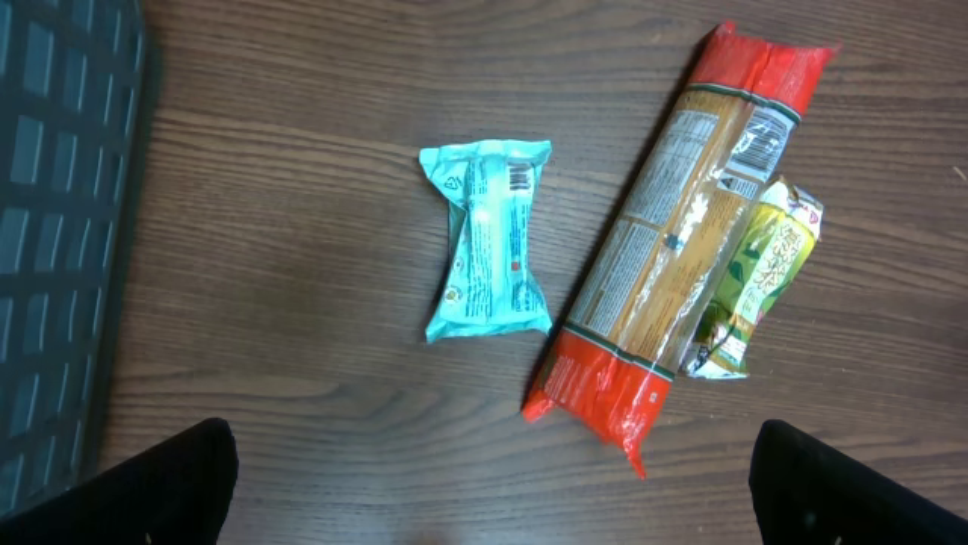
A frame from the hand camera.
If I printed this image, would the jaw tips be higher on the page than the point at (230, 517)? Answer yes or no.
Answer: Yes
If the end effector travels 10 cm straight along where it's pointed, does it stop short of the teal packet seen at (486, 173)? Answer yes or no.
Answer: Yes
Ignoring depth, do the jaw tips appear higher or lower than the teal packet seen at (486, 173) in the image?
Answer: Lower
